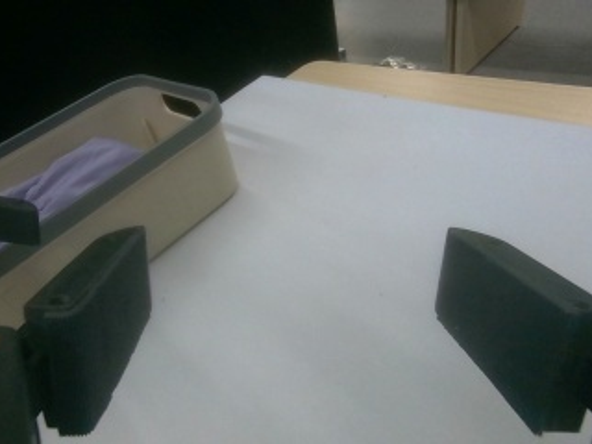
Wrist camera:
### What's the camera's distance to the spot at (130, 420)?
(1) 36cm
(2) 23cm
(3) 86cm
(4) 56cm
2

### What's the camera's distance to the spot at (73, 309)?
(1) 6cm
(2) 3cm
1

### What's the camera's distance to the spot at (123, 39)?
(1) 93cm
(2) 192cm
1

### What's the camera's distance to the spot at (204, 98)?
(1) 11cm
(2) 20cm
(3) 35cm
3

### What's the camera's distance to the spot at (302, 272)?
(1) 9cm
(2) 29cm
(3) 5cm
(4) 16cm
2

### What's the camera's distance to the spot at (505, 56)?
(1) 68cm
(2) 110cm
(3) 177cm
3

